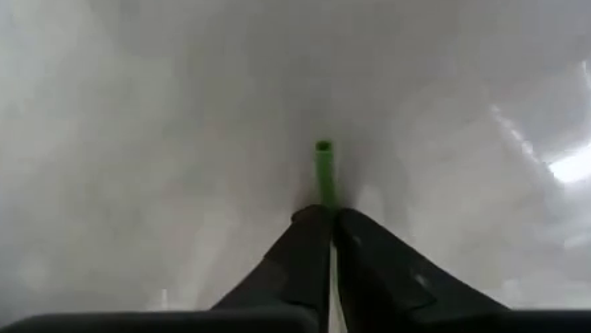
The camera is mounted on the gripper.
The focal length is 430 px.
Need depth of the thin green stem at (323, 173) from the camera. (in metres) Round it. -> 0.11 m
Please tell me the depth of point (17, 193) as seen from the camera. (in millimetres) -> 121 mm
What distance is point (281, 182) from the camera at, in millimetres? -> 116 mm
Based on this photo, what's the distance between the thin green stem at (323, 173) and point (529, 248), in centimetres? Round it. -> 7 cm
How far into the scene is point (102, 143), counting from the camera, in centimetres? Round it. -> 11 cm
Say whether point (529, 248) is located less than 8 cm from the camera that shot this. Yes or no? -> No
